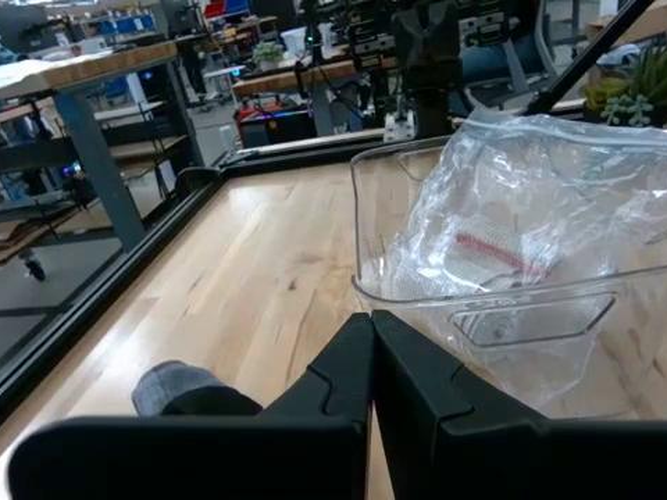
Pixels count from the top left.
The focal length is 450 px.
3D distance between the point at (0, 161) and the point at (406, 127): 225 centimeters
the point at (163, 260) distance from viewpoint: 56 centimeters
more distant: the point at (600, 215) or the point at (66, 350): the point at (66, 350)
